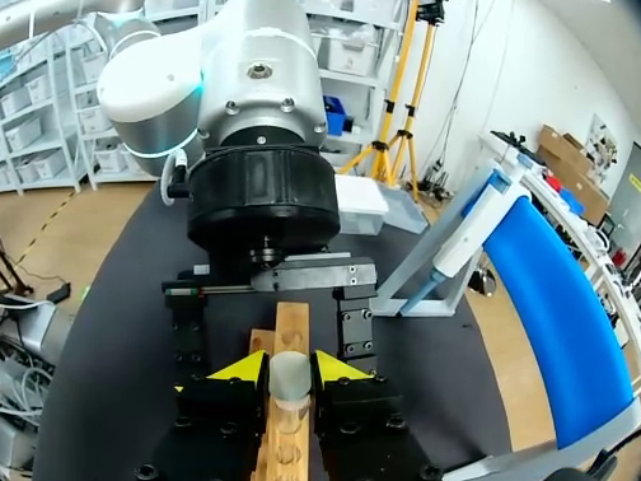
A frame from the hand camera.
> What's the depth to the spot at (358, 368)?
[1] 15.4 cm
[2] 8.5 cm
1
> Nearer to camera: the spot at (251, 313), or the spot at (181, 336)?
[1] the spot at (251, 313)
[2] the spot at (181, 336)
2
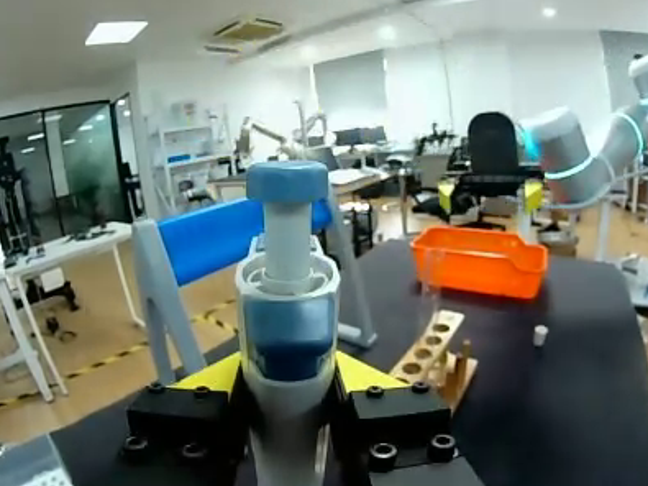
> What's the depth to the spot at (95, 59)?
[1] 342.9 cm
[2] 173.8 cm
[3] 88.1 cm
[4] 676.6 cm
1
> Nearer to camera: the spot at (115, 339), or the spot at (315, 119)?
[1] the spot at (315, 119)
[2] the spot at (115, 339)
2
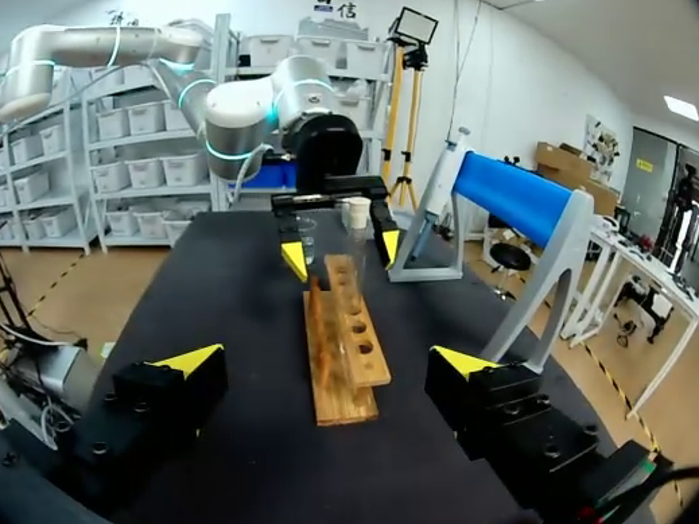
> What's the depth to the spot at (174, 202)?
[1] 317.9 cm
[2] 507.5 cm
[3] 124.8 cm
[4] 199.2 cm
4
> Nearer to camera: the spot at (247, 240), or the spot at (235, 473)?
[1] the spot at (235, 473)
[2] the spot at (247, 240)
1
